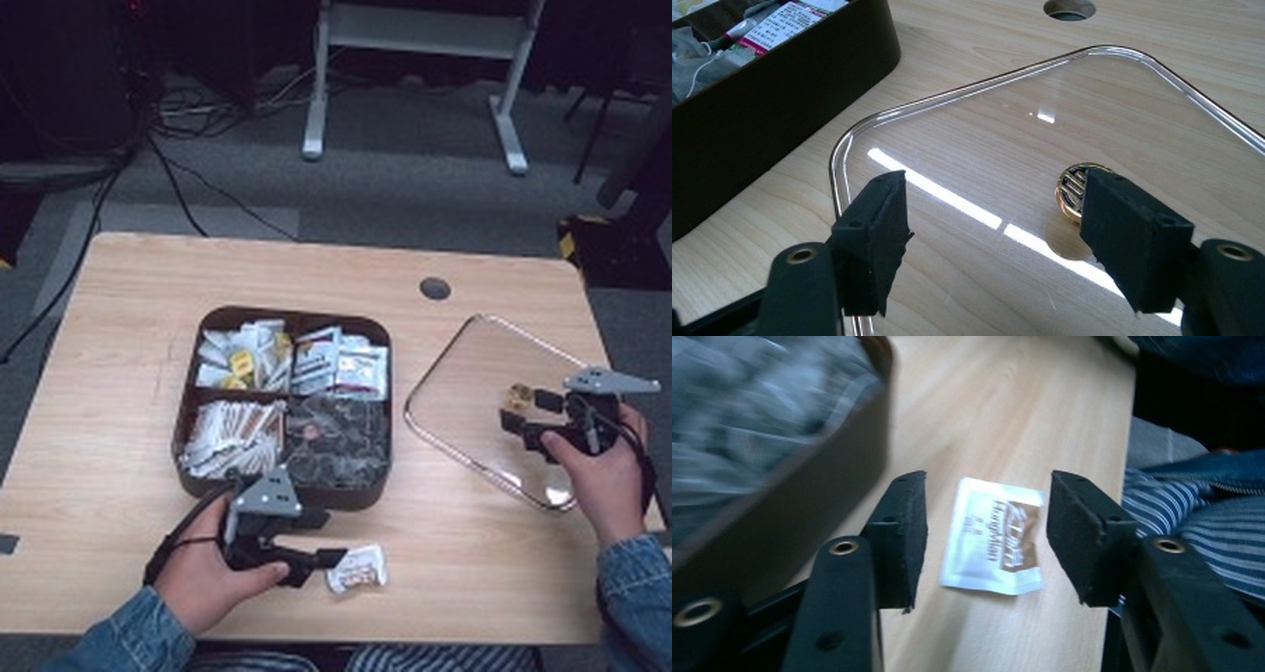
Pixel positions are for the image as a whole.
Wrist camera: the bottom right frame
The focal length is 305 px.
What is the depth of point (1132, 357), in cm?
35.0
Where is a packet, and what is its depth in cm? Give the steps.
Location: (994, 536)
Opposite edges: (951, 531), (1033, 542)
Size in pixels = sqrt((1033 - 951)^2 + (542 - 531)^2) = 83 px
Physical size ≈ 4.9 cm
Depth = focal length * physical size / size in pixels = 305 * 4.9 / 83 = 18.0 cm
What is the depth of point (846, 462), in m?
0.125
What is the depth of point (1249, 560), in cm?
19.2
